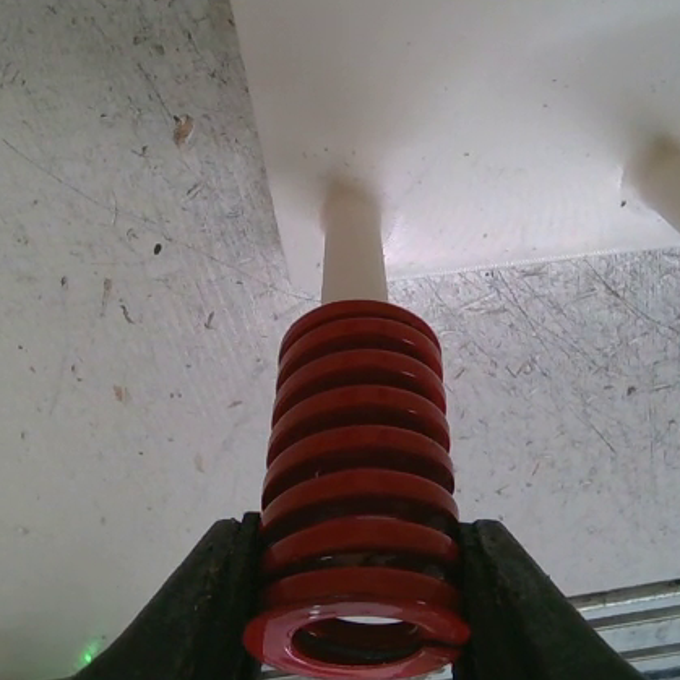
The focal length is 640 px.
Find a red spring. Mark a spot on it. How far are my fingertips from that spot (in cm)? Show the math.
Where the fingertips would meet: pixel (365, 556), depth ~ 9.5 cm
Red spring: pixel (359, 521), depth ~ 8.2 cm
Ahead = object depth - fingertip depth = 8.2 - 9.5 = -1.3 cm
Right of the fingertips ~ -0.1 cm
Down from the fingertips ~ -0.9 cm
Straight-line distance = sqrt(ahead**2 + right**2 + down**2) = sqrt((-1.3)**2 + (-0.1)**2 + (-0.9)**2) = 1.6 cm
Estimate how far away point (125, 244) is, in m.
0.183
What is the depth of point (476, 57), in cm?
15.1
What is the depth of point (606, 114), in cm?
15.7
